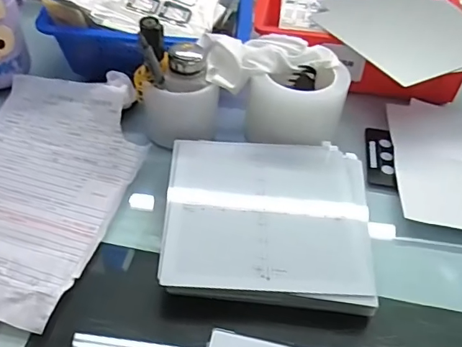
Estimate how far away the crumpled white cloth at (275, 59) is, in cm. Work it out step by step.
Edge pixels: (206, 60), (341, 63)
Physical size ≈ 15.7 cm
Size in pixels = √((341 − 206)² + (63 − 60)²) = 135 px
Focal length ≈ 470 px
Distance from the camera = focal length × physical size / size in pixels = 470 × 15.7 / 135 = 54.7 cm
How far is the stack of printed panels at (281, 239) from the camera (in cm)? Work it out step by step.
Edge pixels: (162, 232), (368, 230)
Physical size ≈ 20.2 cm
Size in pixels = √((368 − 162)² + (232 − 230)²) = 206 px
Distance from the camera = focal length × physical size / size in pixels = 470 × 20.2 / 206 = 46.1 cm
